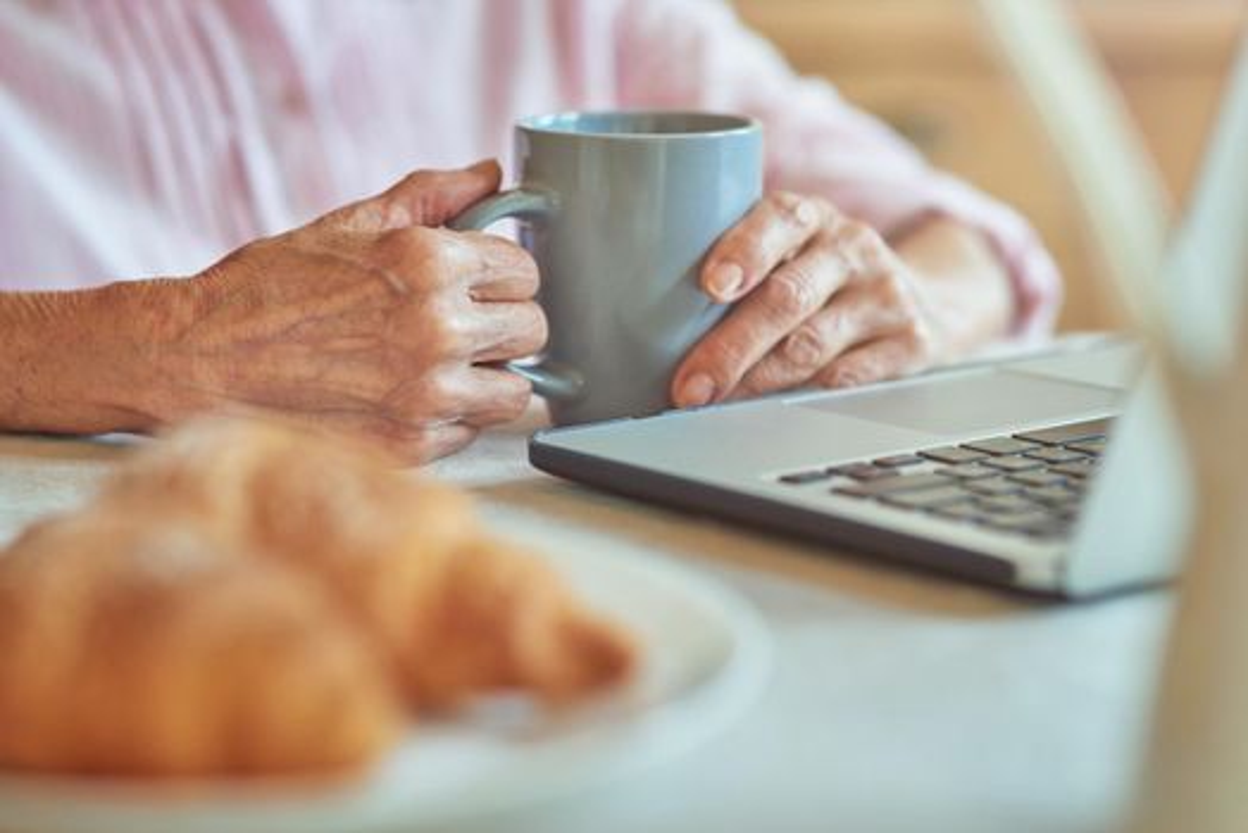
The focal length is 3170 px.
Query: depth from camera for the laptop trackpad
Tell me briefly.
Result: Depth: 1061 millimetres.
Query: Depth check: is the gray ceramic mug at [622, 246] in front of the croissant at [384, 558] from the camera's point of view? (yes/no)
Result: no
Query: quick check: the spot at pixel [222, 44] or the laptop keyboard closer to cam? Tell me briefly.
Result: I'd say the laptop keyboard.
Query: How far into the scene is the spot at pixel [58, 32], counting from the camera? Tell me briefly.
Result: The camera is 1323 millimetres from the spot at pixel [58, 32].
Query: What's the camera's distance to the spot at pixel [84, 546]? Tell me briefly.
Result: 702 millimetres from the camera.
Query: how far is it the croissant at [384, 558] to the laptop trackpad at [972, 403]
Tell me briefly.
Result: I get 384 millimetres.
